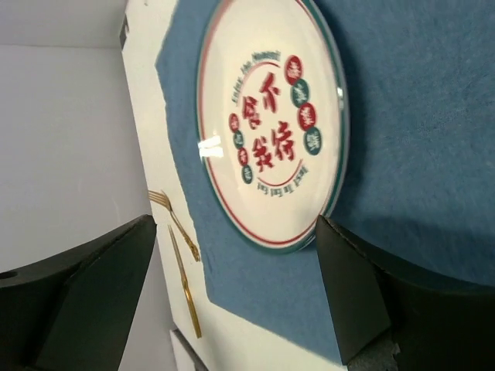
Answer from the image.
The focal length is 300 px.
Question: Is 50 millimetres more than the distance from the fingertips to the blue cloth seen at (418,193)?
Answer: No

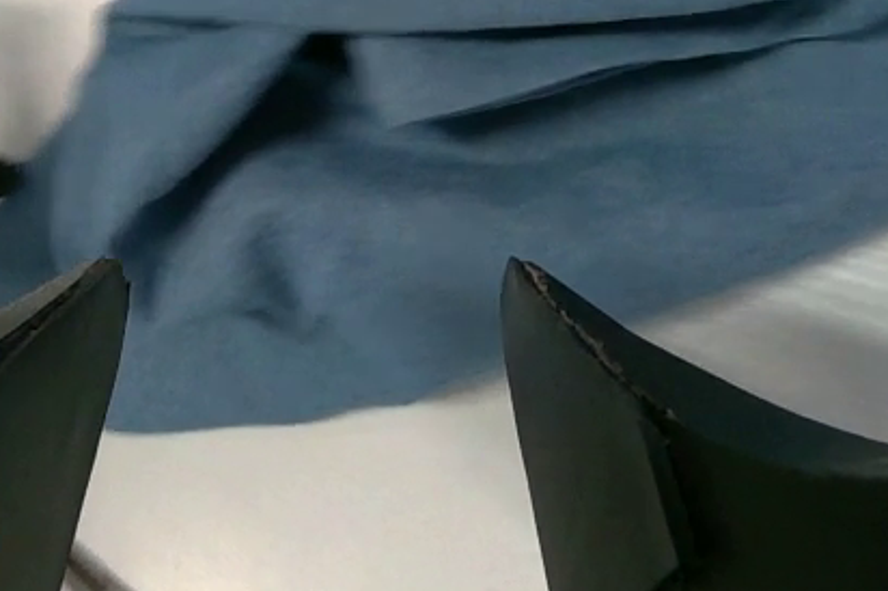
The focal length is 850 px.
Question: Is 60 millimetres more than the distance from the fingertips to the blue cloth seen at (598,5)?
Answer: No

